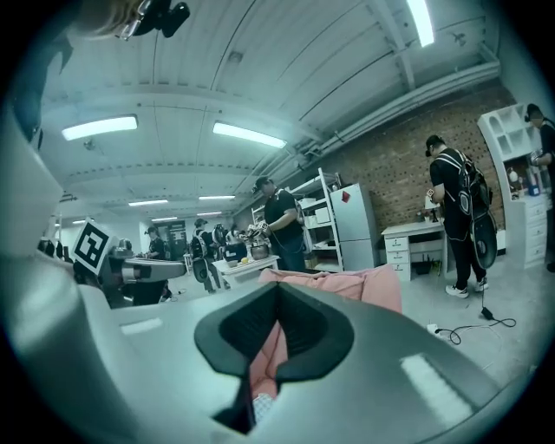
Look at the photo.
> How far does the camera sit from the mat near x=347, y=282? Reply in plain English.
The distance between the lens and the mat near x=347, y=282 is 0.46 m.
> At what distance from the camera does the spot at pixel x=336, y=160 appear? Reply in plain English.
The depth of the spot at pixel x=336, y=160 is 2.53 m.
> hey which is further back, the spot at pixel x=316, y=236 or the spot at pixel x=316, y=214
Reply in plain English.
As for the spot at pixel x=316, y=236 and the spot at pixel x=316, y=214, the farther away is the spot at pixel x=316, y=236.
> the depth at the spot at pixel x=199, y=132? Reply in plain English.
The camera is separated from the spot at pixel x=199, y=132 by 1.76 m.
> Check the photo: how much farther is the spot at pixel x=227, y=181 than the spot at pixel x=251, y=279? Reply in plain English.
Behind the spot at pixel x=251, y=279, at a greater camera distance, sits the spot at pixel x=227, y=181, by 2.55 m.
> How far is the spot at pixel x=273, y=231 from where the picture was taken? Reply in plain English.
From where the picture was taken, the spot at pixel x=273, y=231 is about 1.51 m away.
